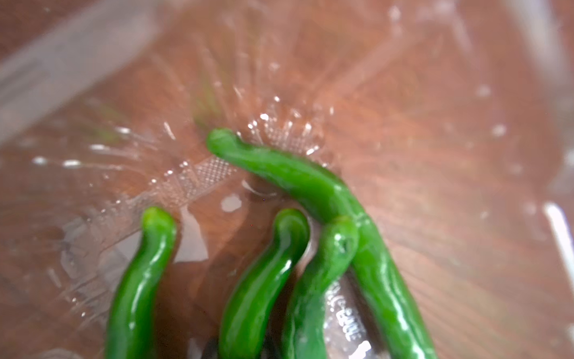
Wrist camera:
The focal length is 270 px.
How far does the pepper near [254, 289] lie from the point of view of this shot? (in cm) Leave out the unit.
7.8
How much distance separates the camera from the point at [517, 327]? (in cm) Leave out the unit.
11.1
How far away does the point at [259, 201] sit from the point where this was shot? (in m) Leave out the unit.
0.089
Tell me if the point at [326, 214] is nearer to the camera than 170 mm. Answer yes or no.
yes
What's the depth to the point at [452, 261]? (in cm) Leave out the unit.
10.4
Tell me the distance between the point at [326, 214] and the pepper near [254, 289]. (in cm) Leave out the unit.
3.0
